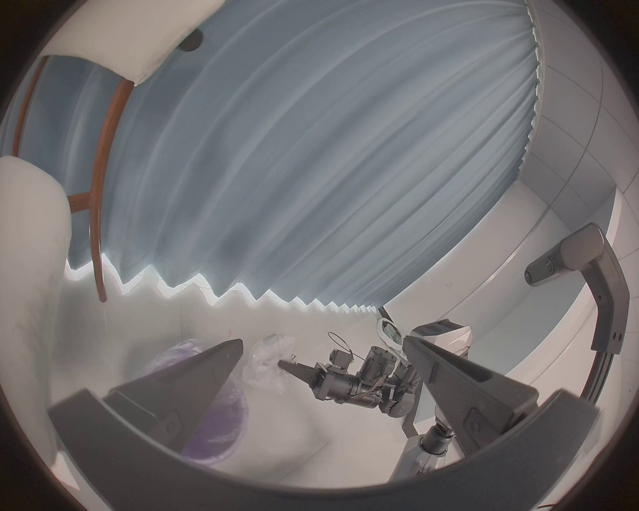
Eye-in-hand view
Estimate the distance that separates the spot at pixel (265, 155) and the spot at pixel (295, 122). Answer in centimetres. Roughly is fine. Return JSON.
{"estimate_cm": 12}
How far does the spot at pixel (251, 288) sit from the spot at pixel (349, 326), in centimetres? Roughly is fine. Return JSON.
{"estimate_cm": 91}
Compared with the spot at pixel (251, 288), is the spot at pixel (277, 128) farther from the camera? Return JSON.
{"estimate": false}
